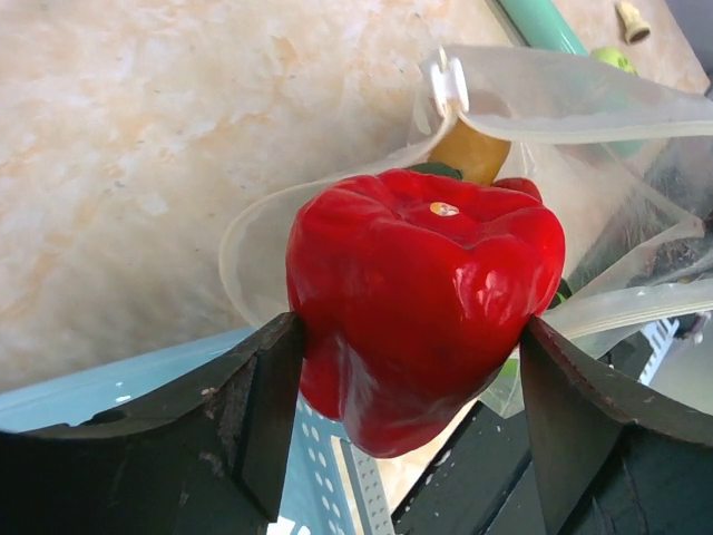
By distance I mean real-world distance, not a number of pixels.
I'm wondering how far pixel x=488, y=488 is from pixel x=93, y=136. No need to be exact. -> Close to 34cm.
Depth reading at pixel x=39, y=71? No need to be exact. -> I'd say 28cm.
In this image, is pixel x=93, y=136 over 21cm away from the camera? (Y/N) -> Y
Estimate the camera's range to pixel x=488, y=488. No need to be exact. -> Estimated at 35cm.
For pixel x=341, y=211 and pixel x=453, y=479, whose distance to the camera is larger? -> It's pixel x=453, y=479.
